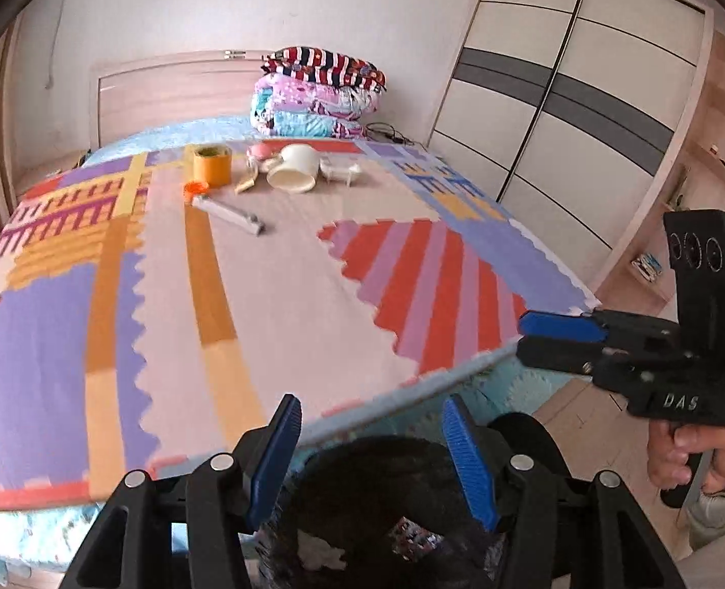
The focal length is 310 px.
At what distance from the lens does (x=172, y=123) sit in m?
1.405

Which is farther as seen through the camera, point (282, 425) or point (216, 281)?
point (216, 281)

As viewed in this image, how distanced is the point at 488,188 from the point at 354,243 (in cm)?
195.7

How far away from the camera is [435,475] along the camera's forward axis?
11.22 inches

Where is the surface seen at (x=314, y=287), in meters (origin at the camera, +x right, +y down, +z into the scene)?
(-0.037, -0.006, 0.242)

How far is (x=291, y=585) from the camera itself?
16.0 cm

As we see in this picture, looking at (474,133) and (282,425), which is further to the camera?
(474,133)

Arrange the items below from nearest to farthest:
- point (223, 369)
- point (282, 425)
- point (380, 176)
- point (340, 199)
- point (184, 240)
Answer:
point (282, 425)
point (223, 369)
point (184, 240)
point (340, 199)
point (380, 176)

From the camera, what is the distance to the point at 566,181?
142.6cm

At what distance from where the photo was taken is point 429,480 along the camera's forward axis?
0.952ft

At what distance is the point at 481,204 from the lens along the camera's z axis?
484 millimetres

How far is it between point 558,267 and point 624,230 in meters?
1.327

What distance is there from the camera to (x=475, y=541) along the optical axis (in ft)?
0.780

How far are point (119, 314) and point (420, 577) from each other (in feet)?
1.394

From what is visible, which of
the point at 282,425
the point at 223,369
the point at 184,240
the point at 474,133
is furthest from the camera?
the point at 474,133

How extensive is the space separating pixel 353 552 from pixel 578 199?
6.073 feet

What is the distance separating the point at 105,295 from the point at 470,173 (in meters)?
2.251

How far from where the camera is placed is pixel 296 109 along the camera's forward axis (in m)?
1.371

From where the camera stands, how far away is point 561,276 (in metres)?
0.383

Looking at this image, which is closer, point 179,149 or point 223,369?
point 223,369

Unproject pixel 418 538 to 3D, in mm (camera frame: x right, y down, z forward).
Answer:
(66, 293, 289)

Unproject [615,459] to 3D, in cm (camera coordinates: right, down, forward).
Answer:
(121.1, 75.5, 95.9)

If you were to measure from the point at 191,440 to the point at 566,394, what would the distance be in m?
1.561
